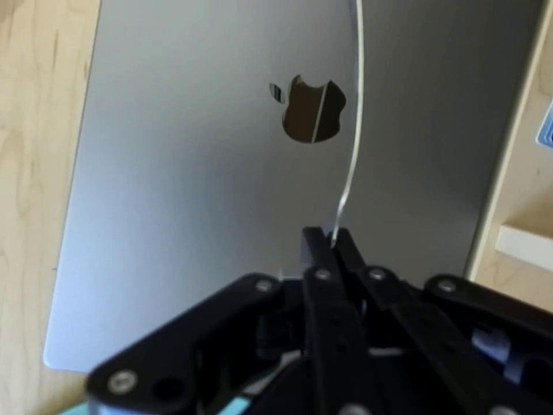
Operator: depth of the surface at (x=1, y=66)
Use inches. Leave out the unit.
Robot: 8.9
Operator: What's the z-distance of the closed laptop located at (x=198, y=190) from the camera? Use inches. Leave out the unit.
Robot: 9.6
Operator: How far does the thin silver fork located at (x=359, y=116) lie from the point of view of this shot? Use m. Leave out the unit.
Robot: 0.253
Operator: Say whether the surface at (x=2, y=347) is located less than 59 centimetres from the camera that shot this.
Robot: yes
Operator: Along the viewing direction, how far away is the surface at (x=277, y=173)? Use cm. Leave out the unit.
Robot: 25.2
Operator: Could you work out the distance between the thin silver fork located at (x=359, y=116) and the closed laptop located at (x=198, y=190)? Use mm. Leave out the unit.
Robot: 104
